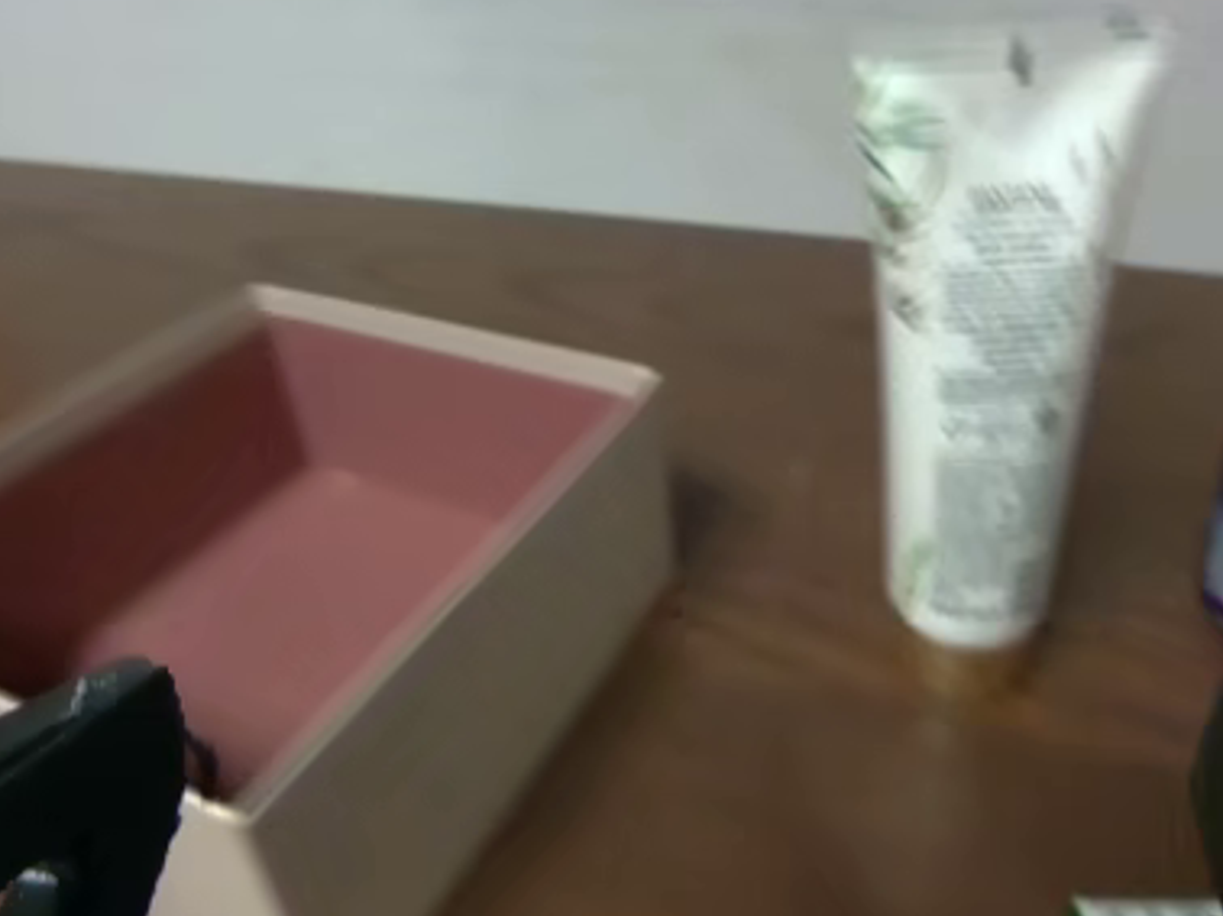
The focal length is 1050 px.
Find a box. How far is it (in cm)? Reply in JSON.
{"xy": [331, 506], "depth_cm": 45.0}
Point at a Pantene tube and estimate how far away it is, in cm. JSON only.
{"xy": [998, 111], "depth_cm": 25.6}
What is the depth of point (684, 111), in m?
0.640
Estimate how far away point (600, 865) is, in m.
0.302
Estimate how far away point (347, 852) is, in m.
0.249
